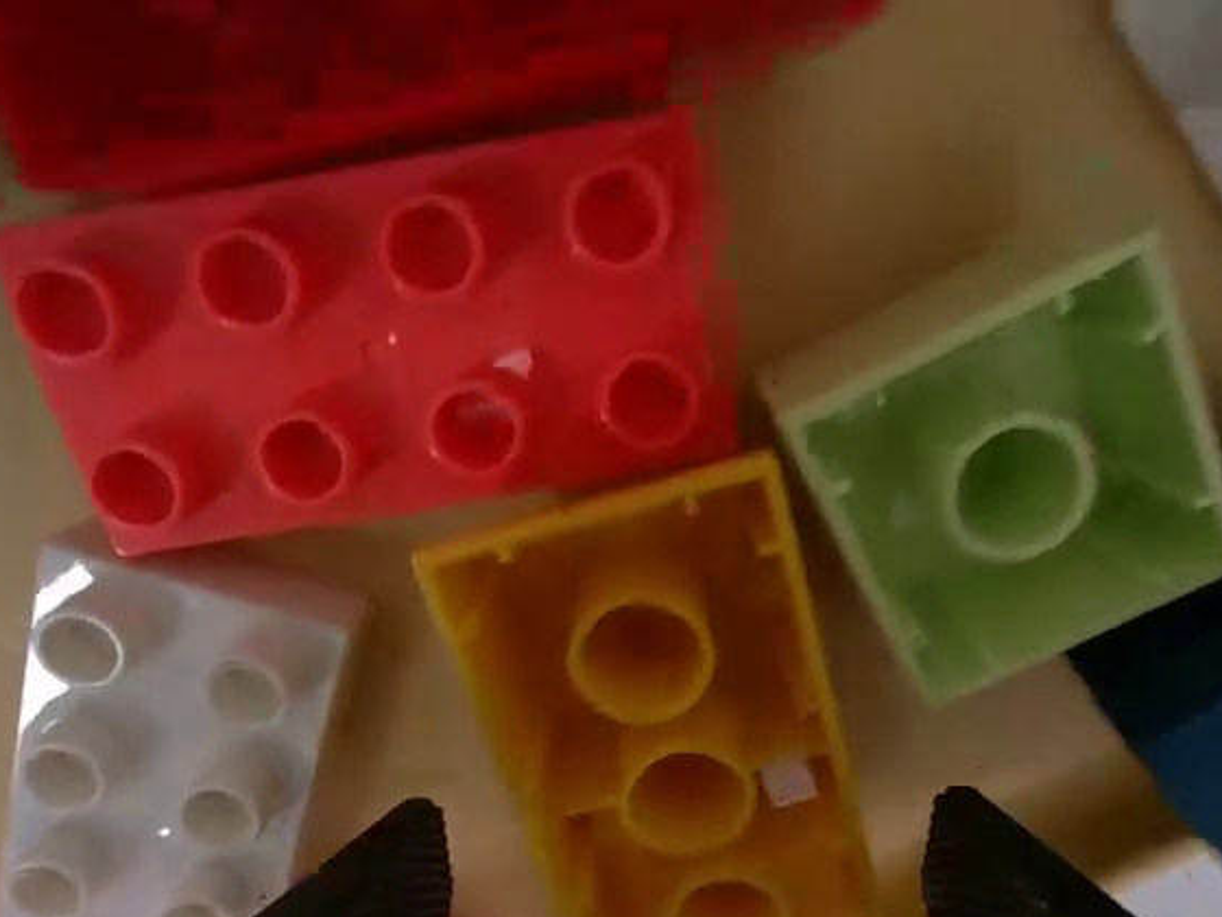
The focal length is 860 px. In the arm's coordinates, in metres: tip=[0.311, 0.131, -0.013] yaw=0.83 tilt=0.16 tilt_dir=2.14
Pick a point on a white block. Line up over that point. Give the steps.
White block: at (156, 763)
Spot straight below the gripper: (690, 841)
Error right in the image ≈ -0.060 m
Error up in the image ≈ 0.008 m
Image right, in the arm's axes = (cos(yaw), sin(yaw)) = (cos(0.83), sin(0.83)) = (0.675, 0.738)
Image up, in the arm's axes = (-sin(yaw), cos(yaw)) = (-0.738, 0.675)
Move = error right × image right + error up × image up = -0.060 × (0.675, 0.738) + 0.008 × (-0.738, 0.675) = (-0.046, -0.039) m
Target = tip + move = (0.311, 0.131) + (-0.046, -0.039) = (0.265, 0.092) m
Distance to move = √((-0.046)² + (-0.039)²) = 0.060 m
Lined up to begin with (within 0.02 m)? 0.060 ≥ 0.02, so no
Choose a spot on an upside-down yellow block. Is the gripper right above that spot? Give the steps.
Upside-down yellow block: at (714, 795)
Spot straight below the gripper: (690, 841)
Error right in the image ≈ 0.002 m
Error up in the image ≈ 0.008 m
Image right, in the arm's axes = (cos(yaw), sin(yaw)) = (cos(0.83), sin(0.83)) = (0.675, 0.738)
Image up, in the arm's axes = (-sin(yaw), cos(yaw)) = (-0.738, 0.675)
Move = error right × image right + error up × image up = 0.002 × (0.675, 0.738) + 0.008 × (-0.738, 0.675) = (-0.005, 0.007) m
Target = tip + move = (0.311, 0.131) + (-0.005, 0.007) = (0.306, 0.138) m
Distance to move = √((-0.005)² + 0.007²) = 0.009 m
Lined up (within 0.02 m)? 0.009 < 0.02, so yes
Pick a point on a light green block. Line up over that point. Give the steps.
Light green block: at (1022, 468)
Spot straight below the gripper: (690, 841)
Error right in the image ≈ 0.030 m
Error up in the image ≈ 0.043 m
Image right, in the arm's axes = (cos(yaw), sin(yaw)) = (cos(0.83), sin(0.83)) = (0.675, 0.738)
Image up, in the arm's axes = (-sin(yaw), cos(yaw)) = (-0.738, 0.675)
Move = error right × image right + error up × image up = 0.030 × (0.675, 0.738) + 0.043 × (-0.738, 0.675) = (-0.011, 0.051) m
Target = tip + move = (0.311, 0.131) + (-0.011, 0.051) = (0.300, 0.182) m
Distance to move = √((-0.011)² + 0.051²) = 0.052 m
Lined up to begin with (within 0.02 m)? 0.052 ≥ 0.02, so no
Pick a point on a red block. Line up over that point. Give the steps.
Red block: at (387, 330)
Spot straight below the gripper: (690, 841)
Error right in the image ≈ -0.028 m
Error up in the image ≈ 0.056 m
Image right, in the arm's axes = (cos(yaw), sin(yaw)) = (cos(0.83), sin(0.83)) = (0.675, 0.738)
Image up, in the arm's axes = (-sin(yaw), cos(yaw)) = (-0.738, 0.675)
Move = error right × image right + error up × image up = -0.028 × (0.675, 0.738) + 0.056 × (-0.738, 0.675) = (-0.060, 0.017) m
Target = tip + move = (0.311, 0.131) + (-0.060, 0.017) = (0.251, 0.148) m
Distance to move = √((-0.060)² + 0.017²) = 0.062 m
Lined up to begin with (within 0.02 m)? 0.062 ≥ 0.02, so no
